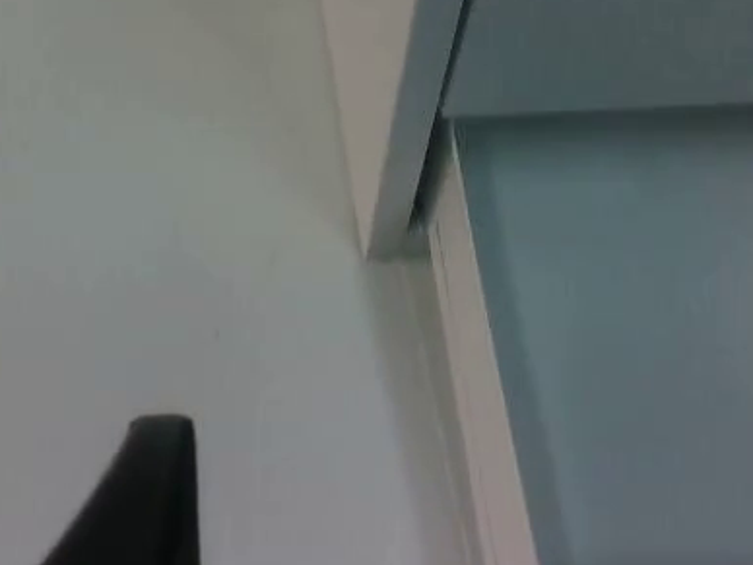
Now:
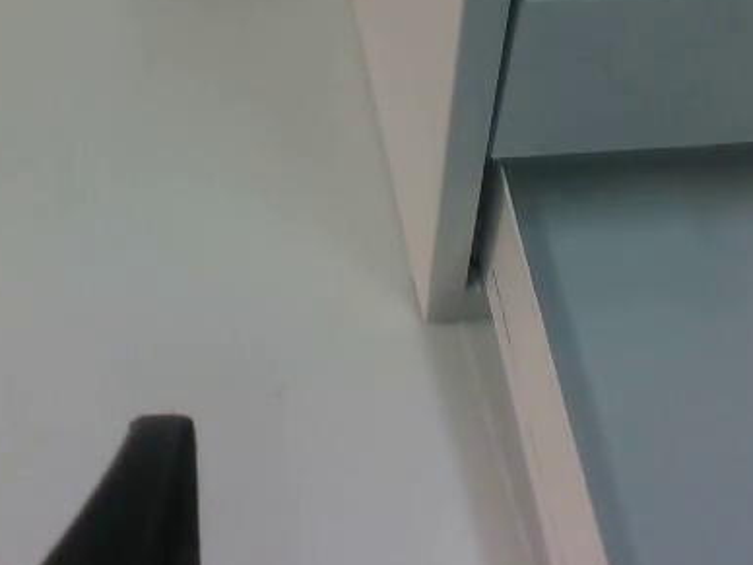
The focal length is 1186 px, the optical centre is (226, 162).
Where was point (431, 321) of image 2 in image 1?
[372, 258]
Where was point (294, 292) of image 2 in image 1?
[236, 226]
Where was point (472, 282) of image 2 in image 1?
[415, 223]
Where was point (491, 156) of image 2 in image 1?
[442, 112]
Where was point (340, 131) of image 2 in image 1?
[288, 50]
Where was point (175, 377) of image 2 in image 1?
[115, 315]
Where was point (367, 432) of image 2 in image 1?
[305, 375]
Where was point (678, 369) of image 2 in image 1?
[611, 319]
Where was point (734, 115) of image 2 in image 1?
[688, 82]
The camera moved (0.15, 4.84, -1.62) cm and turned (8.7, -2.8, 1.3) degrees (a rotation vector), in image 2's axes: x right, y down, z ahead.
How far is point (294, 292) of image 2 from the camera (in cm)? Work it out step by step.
Same point in image 1: (236, 226)
Lens distortion: small
Corrected for the turn = (236, 226) rotated by (-8.7, 2.8, -1.3) degrees = (298, 409)
Shift in y = 409 - 292 = 117 px
Pixels from centre = 409 - 162 = 247 px
Depth = (focal length · move down - pixels from centre · move ahead) / shift = (1186 · 4.84 - 247 · (-1.62)) / 117 = (5740.24 - (-400.14)) / 117 = 6140.38 / 117 = 52.5 cm
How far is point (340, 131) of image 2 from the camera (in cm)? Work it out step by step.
Same point in image 1: (288, 50)
Lens distortion: small
Corrected for the turn = (288, 50) rotated by (-8.7, 2.8, -1.3) degrees = (346, 228)
Shift in y = 228 - 131 = 97 px
Pixels from centre = 228 - 162 = 66 px
Depth = (focal length · move down - pixels from centre · move ahead) / shift = (1186 · 4.84 - 66 · (-1.62)) / 97 = (5740.24 - (-106.92)) / 97 = 5847.16 / 97 = 60.3 cm
